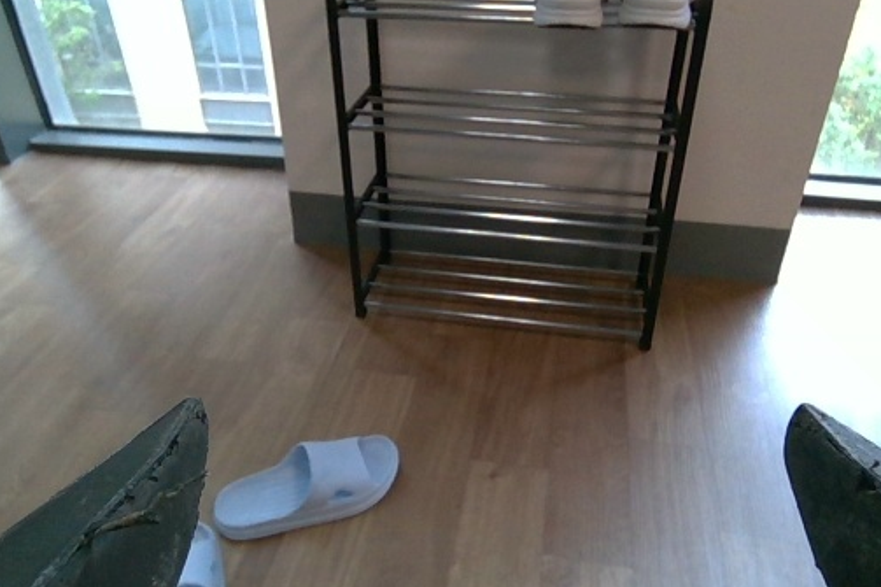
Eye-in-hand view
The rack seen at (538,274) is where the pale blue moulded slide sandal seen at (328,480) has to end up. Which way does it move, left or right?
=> right
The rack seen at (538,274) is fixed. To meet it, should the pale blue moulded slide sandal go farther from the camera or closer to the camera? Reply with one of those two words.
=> farther
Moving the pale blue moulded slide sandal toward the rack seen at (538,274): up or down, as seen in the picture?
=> up
